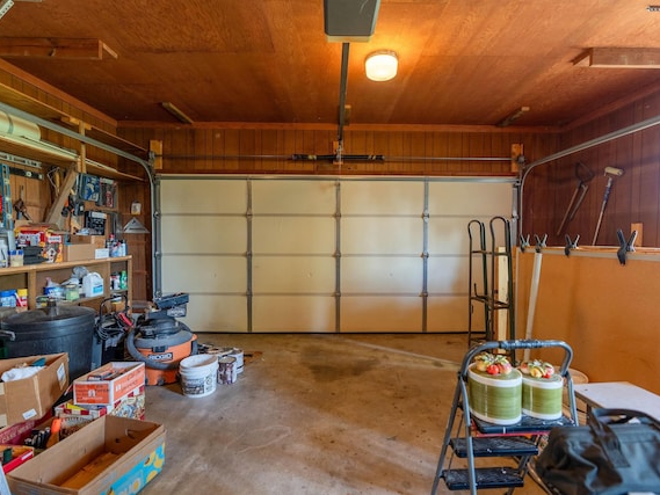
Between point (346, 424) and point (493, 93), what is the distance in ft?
11.2

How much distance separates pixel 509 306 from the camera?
2841 millimetres

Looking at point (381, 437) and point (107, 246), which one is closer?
point (381, 437)

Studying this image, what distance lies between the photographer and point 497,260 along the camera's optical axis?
3223mm

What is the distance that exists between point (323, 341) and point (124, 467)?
2.68 m

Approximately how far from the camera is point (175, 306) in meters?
3.25

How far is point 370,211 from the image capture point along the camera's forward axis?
4.29 meters

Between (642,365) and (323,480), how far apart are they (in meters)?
1.91

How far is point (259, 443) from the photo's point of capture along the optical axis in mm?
2059

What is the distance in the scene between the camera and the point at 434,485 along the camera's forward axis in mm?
1503

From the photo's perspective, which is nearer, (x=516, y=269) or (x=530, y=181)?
(x=516, y=269)

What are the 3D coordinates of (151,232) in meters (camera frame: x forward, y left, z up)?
(4.32, 2.34, 0.20)

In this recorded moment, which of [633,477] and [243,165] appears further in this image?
[243,165]

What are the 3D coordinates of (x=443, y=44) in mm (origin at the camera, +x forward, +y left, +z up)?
(2454, -874, 1557)

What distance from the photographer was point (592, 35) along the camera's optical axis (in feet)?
7.54

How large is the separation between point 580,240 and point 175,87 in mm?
4993

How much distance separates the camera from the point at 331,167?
4.42m

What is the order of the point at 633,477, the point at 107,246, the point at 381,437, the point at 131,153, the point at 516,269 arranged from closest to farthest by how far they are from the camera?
the point at 633,477, the point at 381,437, the point at 516,269, the point at 107,246, the point at 131,153

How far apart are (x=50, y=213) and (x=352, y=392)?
326 centimetres

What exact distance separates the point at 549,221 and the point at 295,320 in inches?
147

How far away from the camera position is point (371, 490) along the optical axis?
166 cm

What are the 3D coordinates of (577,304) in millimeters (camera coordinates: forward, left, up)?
(2325, -1817, -416)

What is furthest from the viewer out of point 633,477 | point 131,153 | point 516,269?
point 131,153
